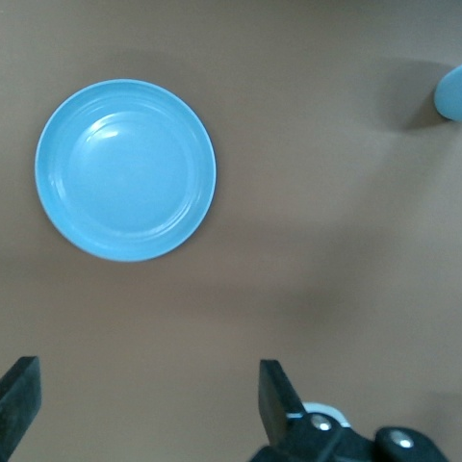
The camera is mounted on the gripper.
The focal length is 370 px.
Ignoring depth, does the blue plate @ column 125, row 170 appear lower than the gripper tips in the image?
No.
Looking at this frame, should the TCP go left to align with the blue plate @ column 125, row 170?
yes
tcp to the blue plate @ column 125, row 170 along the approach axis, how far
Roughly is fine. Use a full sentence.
Looking down the gripper's axis, the fingertips are behind the blue plate @ column 125, row 170 by 28 centimeters.
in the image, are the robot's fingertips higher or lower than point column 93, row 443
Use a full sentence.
In the image, the robot's fingertips appear higher than point column 93, row 443.
